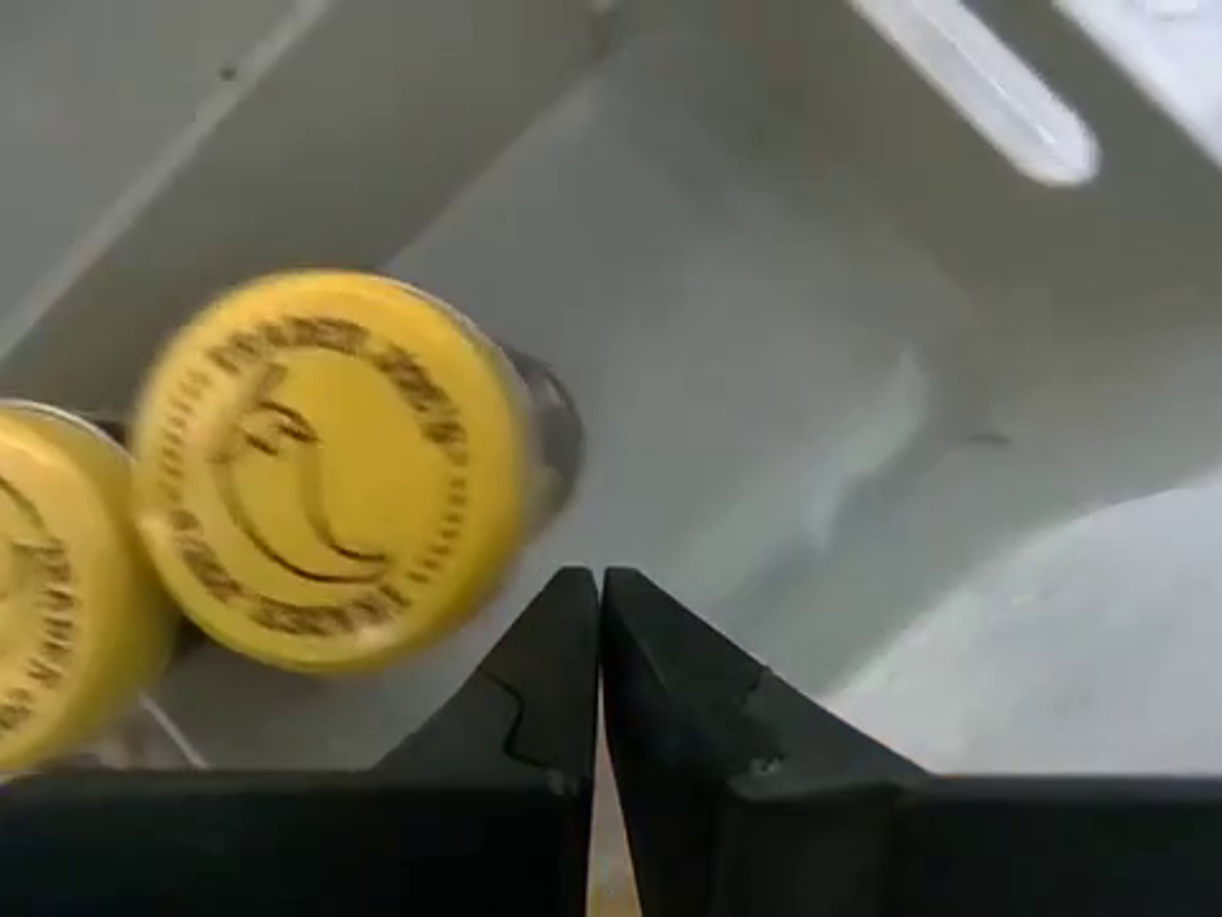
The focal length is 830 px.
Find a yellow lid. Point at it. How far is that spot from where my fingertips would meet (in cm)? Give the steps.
Where the fingertips would meet: pixel (603, 611), depth ≈ 11.0 cm
Yellow lid: pixel (332, 441), depth ≈ 9.5 cm
Forward = object depth - fingertip depth = 9.5 - 11.0 = -1.5 cm
Right of the fingertips ≈ -3.3 cm
Down from the fingertips ≈ -2.2 cm
Distance = √(forward² + right² + down²) = √((-1.5)² + (-3.3)² + (-2.2)²) = 4.2 cm
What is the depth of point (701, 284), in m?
0.194
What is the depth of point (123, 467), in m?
0.105
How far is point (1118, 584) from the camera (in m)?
0.182
